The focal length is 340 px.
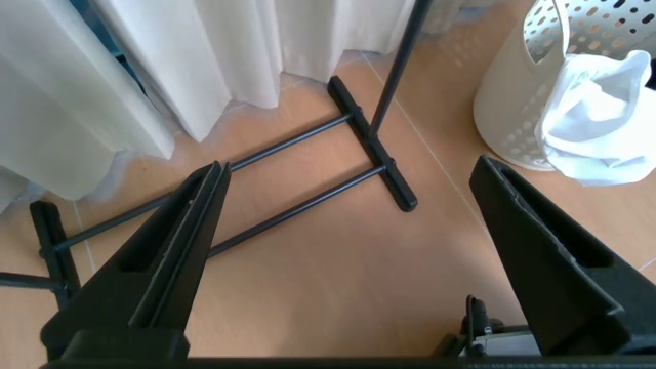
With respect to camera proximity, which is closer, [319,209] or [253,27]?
[253,27]

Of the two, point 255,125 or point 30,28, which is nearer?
point 30,28

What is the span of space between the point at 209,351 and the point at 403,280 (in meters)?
0.437

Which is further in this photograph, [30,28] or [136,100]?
[136,100]

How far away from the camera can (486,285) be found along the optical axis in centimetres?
76.0

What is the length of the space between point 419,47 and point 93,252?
99.9cm

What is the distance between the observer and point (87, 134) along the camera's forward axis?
0.687 m

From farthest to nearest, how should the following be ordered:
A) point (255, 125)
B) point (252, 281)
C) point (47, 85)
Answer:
point (255, 125) → point (252, 281) → point (47, 85)

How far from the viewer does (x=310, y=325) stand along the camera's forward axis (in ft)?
2.340

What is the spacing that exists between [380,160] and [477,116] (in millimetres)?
294

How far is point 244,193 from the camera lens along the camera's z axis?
0.806 meters

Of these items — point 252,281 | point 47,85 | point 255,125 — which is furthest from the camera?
point 255,125

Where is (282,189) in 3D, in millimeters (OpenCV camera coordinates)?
(-99, 12, 815)

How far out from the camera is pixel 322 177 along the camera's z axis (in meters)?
0.831

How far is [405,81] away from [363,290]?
0.576 m

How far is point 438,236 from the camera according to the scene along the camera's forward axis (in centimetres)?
79.3

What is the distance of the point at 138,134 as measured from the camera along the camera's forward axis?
0.687 m

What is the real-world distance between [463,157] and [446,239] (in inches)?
8.89

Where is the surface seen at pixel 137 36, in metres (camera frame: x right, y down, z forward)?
(-0.271, -0.216, 0.490)

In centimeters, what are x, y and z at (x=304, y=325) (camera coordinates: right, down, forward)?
(-3.9, 30.1, 71.3)

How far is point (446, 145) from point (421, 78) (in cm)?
21.4

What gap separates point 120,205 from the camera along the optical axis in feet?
2.560

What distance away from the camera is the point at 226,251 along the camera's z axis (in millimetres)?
759
